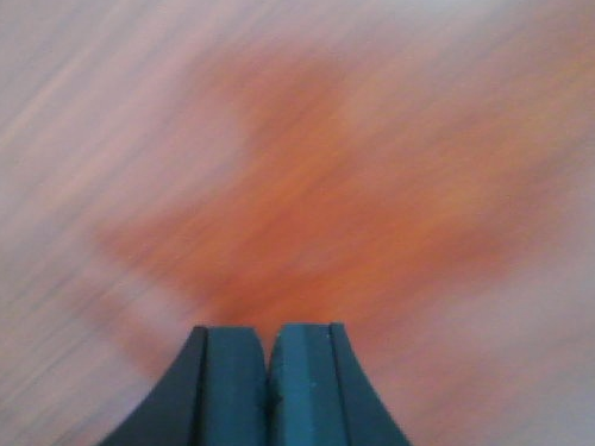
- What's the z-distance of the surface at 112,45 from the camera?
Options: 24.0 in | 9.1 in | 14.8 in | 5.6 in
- 5.6 in
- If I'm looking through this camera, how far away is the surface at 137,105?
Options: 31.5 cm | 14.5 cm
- 14.5 cm
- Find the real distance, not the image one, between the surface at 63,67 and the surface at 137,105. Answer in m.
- 0.020 m
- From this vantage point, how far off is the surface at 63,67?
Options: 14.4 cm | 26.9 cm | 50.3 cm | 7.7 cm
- 14.4 cm
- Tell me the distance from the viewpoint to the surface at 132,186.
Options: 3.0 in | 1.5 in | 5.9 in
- 5.9 in
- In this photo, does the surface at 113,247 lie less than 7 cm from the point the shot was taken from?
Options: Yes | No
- No
